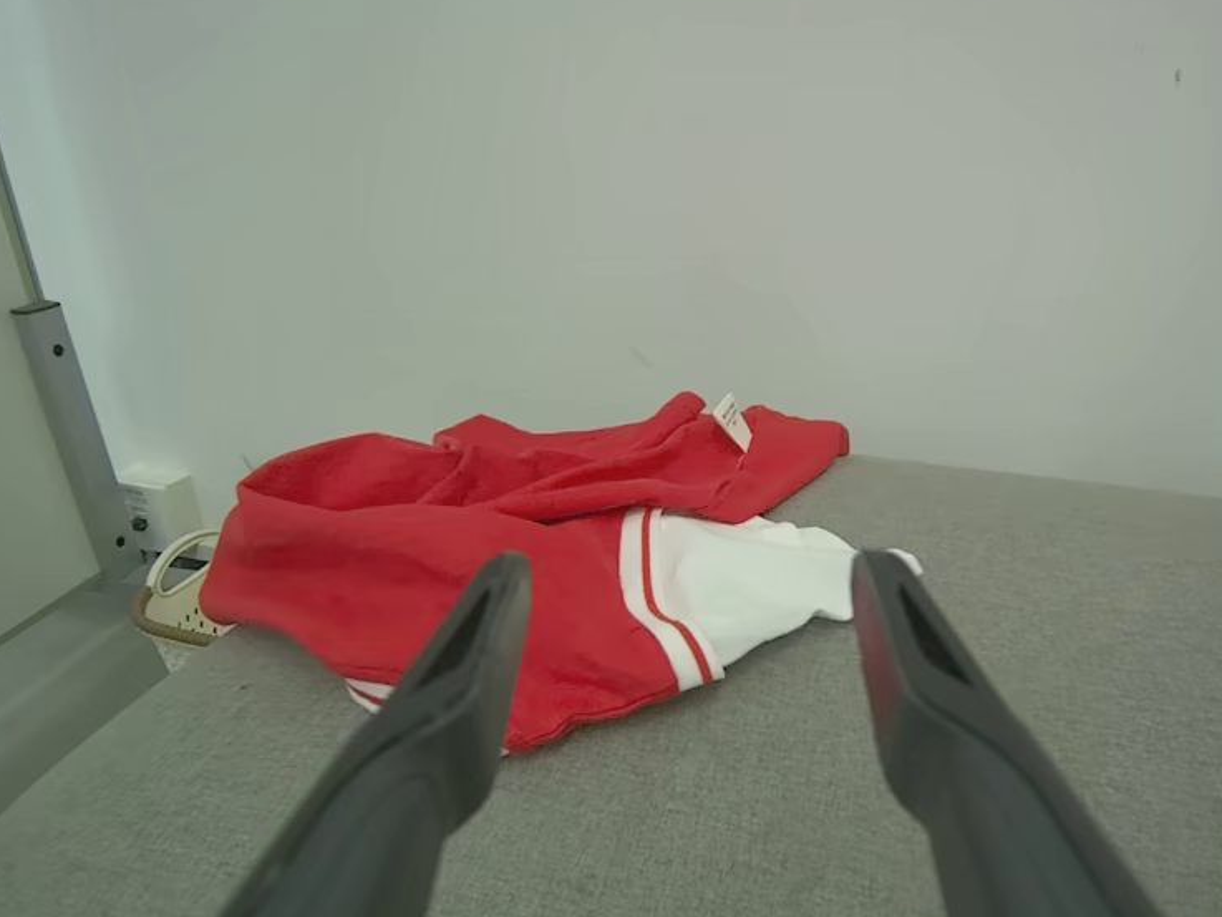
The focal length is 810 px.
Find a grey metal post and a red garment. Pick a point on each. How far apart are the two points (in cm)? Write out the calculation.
Grey metal post: pixel (43, 330), depth ≈ 74.8 cm
Red garment: pixel (375, 516), depth ≈ 31.1 cm
Offset in the image plane ≈ 50.4 cm
Depth offset = 74.8 - 31.1 = 43.7 cm
Distance = √(offset in the image plane² + depth offset²) = √(50.4² + 43.7²) = 66.7 cm
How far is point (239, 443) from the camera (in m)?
0.841
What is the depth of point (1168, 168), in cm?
53.5
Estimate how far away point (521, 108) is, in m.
0.640
